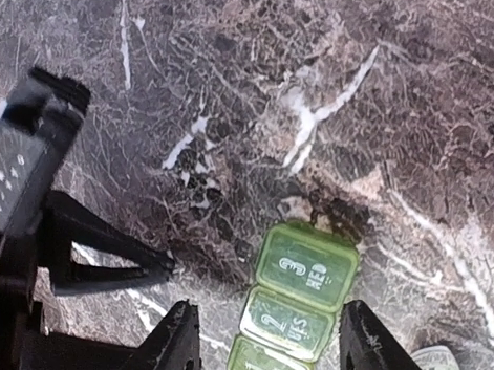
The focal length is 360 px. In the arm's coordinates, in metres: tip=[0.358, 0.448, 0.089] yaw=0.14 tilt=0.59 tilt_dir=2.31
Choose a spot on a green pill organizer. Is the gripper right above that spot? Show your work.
Green pill organizer: pixel (304, 265)
Where the gripper would land: (312, 267)
Error right in the image: about -0.003 m
Error up in the image: about 0.000 m
Image right, in the arm's axes = (cos(yaw), sin(yaw)) = (cos(0.14), sin(0.14)) = (0.990, 0.140)
Image up, in the arm's axes = (-sin(yaw), cos(yaw)) = (-0.140, 0.990)
Move = error right * image right + error up * image up = -0.003 * (0.990, 0.140) + 0.000 * (-0.140, 0.990) = (-0.003, 0.000) m
New position = tip + move = (0.358, 0.448) + (-0.003, 0.000) = (0.355, 0.448) m
Length of the move = sqrt((-0.003)^2 + 0.000^2) = 0.003 m
Lined up (within 0.02 m)? 0.003 < 0.02, so yes
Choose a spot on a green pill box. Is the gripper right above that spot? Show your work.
Green pill box: pixel (276, 321)
Where the gripper would land: (312, 267)
Error right in the image: about -0.016 m
Error up in the image: about -0.028 m
Image right, in the arm's axes = (cos(yaw), sin(yaw)) = (cos(0.14), sin(0.14)) = (0.990, 0.140)
Image up, in the arm's axes = (-sin(yaw), cos(yaw)) = (-0.140, 0.990)
Move = error right * image right + error up * image up = -0.016 * (0.990, 0.140) + (-0.028) * (-0.140, 0.990) = (-0.012, -0.030) m
New position = tip + move = (0.358, 0.448) + (-0.012, -0.030) = (0.346, 0.418) m
Length of the move = sqrt((-0.012)^2 + (-0.030)^2) = 0.032 m
Lined up (within 0.02 m)? 0.032 >= 0.02, so no
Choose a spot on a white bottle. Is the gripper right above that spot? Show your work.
White bottle: pixel (435, 361)
Where the gripper would land: (312, 267)
Error right in the image: about 0.056 m
Error up in the image: about -0.047 m
Image right, in the arm's axes = (cos(yaw), sin(yaw)) = (cos(0.14), sin(0.14)) = (0.990, 0.140)
Image up, in the arm's axes = (-sin(yaw), cos(yaw)) = (-0.140, 0.990)
Move = error right * image right + error up * image up = 0.056 * (0.990, 0.140) + (-0.047) * (-0.140, 0.990) = (0.062, -0.039) m
New position = tip + move = (0.358, 0.448) + (0.062, -0.039) = (0.420, 0.409) m
Length of the move = sqrt(0.062^2 + (-0.039)^2) = 0.073 m
Lined up (within 0.02 m)? 0.073 >= 0.02, so no
